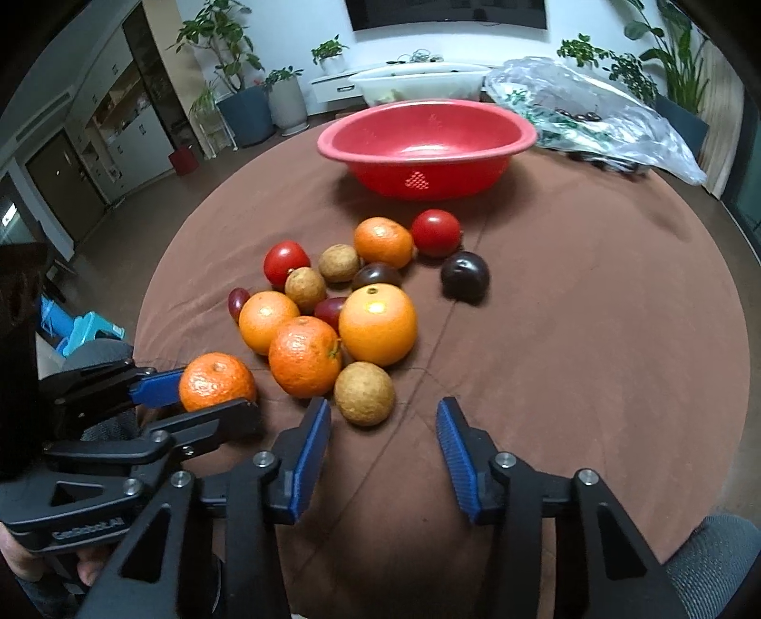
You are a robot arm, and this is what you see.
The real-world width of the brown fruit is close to 3 cm.
